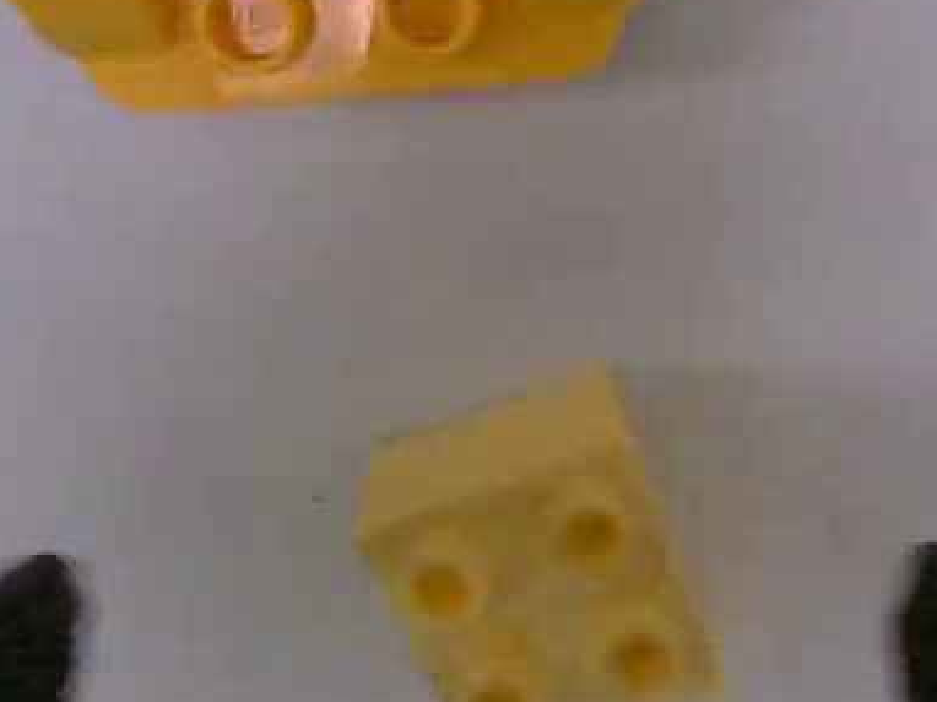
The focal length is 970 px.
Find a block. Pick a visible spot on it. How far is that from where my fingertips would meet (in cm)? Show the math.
Where the fingertips would meet: pixel (498, 605), depth ≈ 9.5 cm
Block: pixel (513, 541), depth ≈ 9.8 cm
Ahead = object depth - fingertip depth = 9.8 - 9.5 = 0.3 cm
Right of the fingertips ≈ 0.2 cm
Down from the fingertips ≈ -0.5 cm
Distance = √(ahead² + right² + down²) = √(0.3² + 0.2² + (-0.5)²) = 0.6 cm
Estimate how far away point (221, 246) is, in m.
0.11
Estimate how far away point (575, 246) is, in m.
0.11
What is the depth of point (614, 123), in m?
0.11
